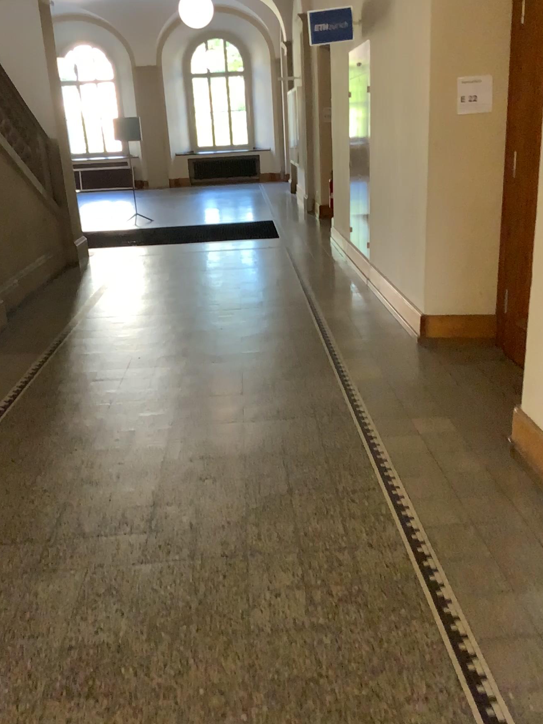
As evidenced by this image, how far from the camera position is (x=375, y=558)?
2.48m

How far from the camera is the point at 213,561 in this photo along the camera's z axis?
251 cm

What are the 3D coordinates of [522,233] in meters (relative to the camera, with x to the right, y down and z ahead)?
(1.52, -0.78, 4.02)

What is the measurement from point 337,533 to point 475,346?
2.37 m

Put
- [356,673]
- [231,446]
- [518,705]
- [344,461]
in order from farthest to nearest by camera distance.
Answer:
1. [231,446]
2. [344,461]
3. [356,673]
4. [518,705]

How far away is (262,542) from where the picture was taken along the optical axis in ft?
8.56

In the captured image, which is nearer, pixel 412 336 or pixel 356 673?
pixel 356 673

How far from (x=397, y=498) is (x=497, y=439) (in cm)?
76

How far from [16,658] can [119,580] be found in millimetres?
433

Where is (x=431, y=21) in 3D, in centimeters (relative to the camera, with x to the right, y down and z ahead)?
(99, -210, 405)

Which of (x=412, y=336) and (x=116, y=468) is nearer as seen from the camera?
(x=116, y=468)

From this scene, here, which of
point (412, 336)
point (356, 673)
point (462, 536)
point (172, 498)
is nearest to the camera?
point (356, 673)

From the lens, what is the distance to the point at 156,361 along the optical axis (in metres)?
4.64

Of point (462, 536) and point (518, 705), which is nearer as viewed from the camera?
point (518, 705)

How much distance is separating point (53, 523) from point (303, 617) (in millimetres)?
1191

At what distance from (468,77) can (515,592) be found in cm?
319

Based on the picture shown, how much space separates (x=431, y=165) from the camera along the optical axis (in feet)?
14.2

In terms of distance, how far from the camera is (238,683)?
1965mm

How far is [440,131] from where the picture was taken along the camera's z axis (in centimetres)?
426

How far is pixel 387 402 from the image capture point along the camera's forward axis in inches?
150

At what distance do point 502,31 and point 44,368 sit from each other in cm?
371

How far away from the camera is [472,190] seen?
4345 millimetres

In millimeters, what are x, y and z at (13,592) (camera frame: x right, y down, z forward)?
(-924, 825, 2394)
